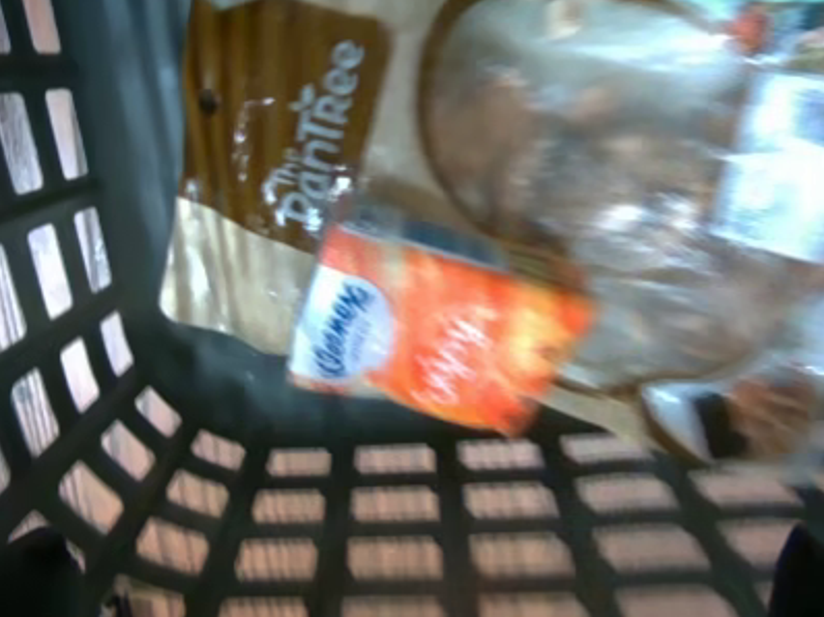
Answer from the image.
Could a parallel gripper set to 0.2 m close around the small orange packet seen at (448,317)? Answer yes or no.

Yes

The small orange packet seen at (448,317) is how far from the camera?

Approx. 0.180 m

